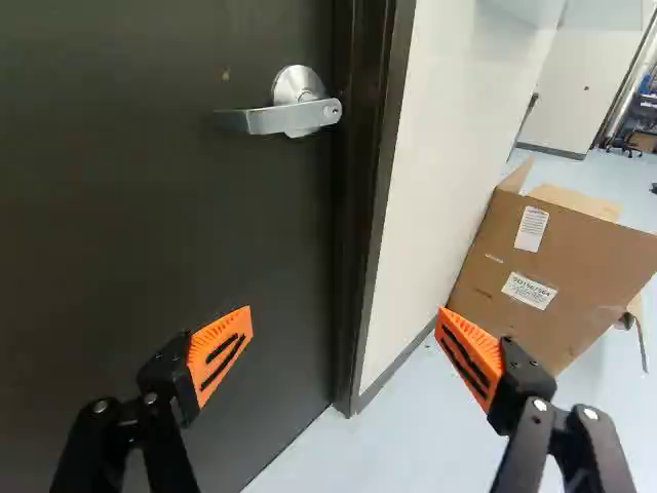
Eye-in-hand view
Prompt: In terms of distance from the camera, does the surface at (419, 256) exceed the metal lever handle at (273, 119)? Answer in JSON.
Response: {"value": true}

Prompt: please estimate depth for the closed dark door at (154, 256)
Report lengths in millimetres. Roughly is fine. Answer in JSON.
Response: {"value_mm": 290}

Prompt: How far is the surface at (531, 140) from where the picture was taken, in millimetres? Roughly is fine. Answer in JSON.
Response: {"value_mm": 3620}

